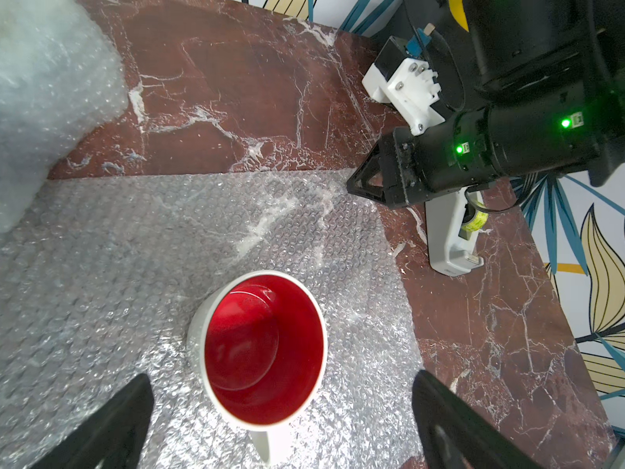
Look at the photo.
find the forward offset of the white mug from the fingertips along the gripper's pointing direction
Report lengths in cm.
10.9 cm
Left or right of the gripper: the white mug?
Left
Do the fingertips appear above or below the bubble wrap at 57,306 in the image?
Below
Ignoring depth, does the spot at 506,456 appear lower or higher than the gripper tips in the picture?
Lower
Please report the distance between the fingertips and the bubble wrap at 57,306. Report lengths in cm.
18.7 cm
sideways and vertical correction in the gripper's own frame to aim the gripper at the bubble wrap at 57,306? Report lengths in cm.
16.2 cm left / 4.2 cm down
